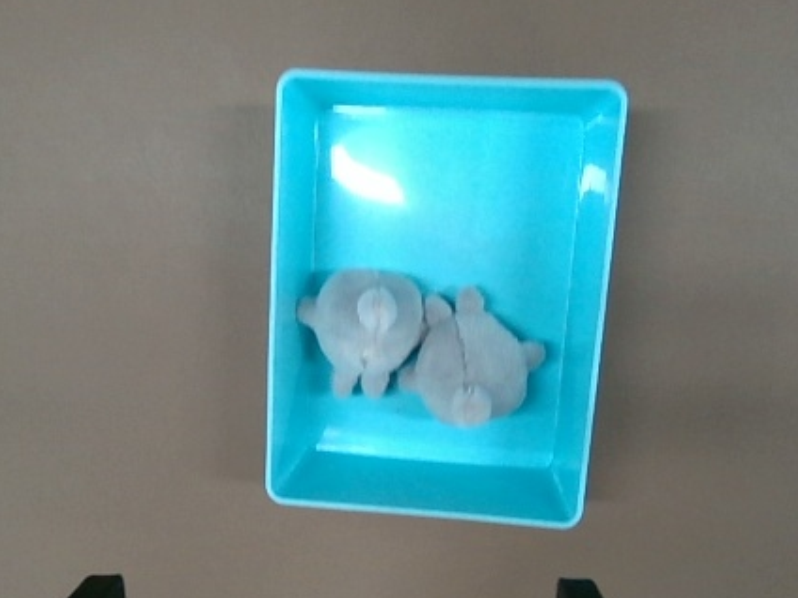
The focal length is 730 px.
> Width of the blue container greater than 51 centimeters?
No.
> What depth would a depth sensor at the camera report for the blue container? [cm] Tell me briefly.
Estimated at 60.8 centimeters.
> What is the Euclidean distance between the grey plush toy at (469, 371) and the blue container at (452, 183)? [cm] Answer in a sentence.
The distance is about 16.0 centimeters.
